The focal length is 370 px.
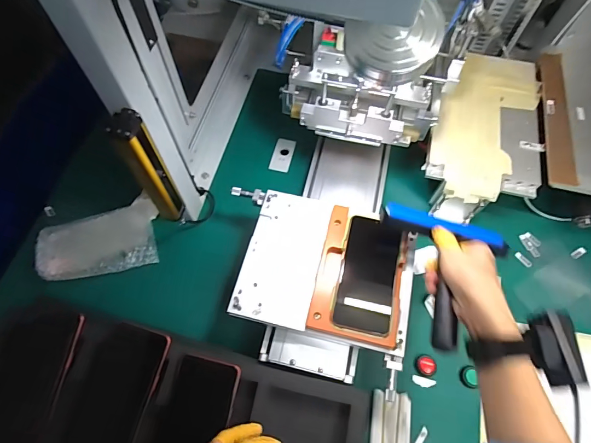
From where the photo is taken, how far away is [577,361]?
32.6 centimetres

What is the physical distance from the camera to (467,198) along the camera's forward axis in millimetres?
604

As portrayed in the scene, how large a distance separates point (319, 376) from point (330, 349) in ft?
0.12

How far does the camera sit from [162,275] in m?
0.64

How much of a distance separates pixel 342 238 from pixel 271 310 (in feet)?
0.46

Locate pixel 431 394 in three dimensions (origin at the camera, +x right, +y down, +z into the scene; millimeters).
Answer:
(206, 262, 560)

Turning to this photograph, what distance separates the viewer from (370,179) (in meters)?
0.62

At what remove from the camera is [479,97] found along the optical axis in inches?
25.68

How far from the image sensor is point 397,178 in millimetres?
685

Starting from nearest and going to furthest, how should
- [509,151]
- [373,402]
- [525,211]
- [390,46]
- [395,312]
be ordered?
[390,46] < [395,312] < [373,402] < [509,151] < [525,211]

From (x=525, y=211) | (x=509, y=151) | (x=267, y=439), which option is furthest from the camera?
(x=525, y=211)

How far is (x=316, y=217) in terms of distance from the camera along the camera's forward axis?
56.1 cm

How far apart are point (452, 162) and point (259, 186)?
34.4 cm

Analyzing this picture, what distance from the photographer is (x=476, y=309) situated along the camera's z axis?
359 millimetres

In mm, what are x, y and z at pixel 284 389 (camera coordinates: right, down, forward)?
(-13, 208, 457)

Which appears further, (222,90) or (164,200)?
(222,90)

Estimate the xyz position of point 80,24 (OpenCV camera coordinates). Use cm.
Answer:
(-18.6, -17.0, 31.8)

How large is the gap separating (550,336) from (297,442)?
29.4 centimetres

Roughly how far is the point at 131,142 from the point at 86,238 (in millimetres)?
336

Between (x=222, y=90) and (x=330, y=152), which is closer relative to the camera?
(x=330, y=152)

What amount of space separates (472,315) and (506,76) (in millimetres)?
514

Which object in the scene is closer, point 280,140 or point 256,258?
point 256,258

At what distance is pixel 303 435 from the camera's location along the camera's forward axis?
439mm
